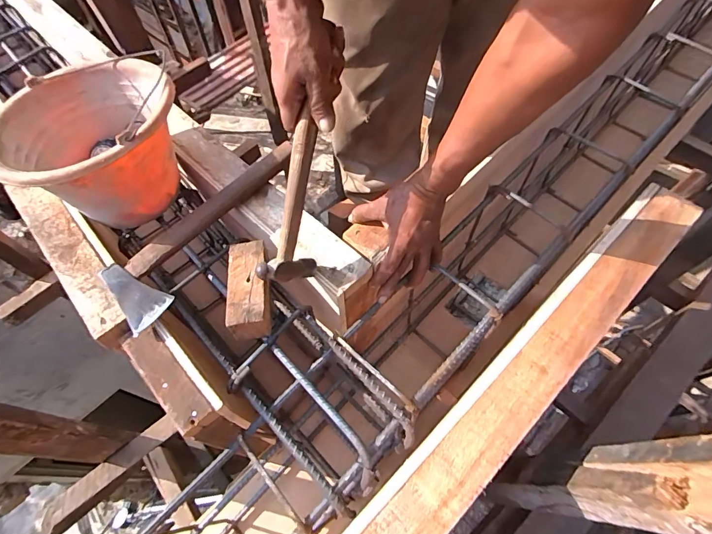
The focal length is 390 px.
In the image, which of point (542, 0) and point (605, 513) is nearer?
point (542, 0)

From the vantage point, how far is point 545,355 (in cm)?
47.9

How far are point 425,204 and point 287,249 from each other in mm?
186

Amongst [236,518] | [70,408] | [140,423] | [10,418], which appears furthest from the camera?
[140,423]

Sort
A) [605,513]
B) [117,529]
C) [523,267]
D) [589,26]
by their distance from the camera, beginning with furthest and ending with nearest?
[117,529] → [523,267] → [605,513] → [589,26]

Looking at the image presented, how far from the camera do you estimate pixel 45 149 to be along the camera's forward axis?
54.3cm

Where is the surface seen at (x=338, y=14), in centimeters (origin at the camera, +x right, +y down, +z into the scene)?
(-2.5, -31.9, 49.2)

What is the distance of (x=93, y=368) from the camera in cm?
170.7

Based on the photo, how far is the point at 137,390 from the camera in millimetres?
1908

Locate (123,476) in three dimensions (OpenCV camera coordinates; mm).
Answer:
(-490, 442, 767)

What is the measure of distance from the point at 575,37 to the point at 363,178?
1.309ft

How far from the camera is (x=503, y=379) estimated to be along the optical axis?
464 millimetres

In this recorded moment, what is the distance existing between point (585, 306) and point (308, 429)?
54.4 centimetres

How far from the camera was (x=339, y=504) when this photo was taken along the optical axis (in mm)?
432

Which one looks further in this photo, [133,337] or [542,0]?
[133,337]

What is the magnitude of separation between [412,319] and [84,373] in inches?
64.31

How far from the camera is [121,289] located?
47.2 cm

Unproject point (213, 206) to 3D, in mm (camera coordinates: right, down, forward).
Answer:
(-209, -88, 546)

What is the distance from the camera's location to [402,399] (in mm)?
488

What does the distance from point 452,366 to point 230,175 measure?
43.3 centimetres

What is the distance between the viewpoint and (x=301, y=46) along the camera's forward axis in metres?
0.379

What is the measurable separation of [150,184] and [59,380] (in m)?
1.570

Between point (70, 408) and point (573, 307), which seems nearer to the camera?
point (573, 307)
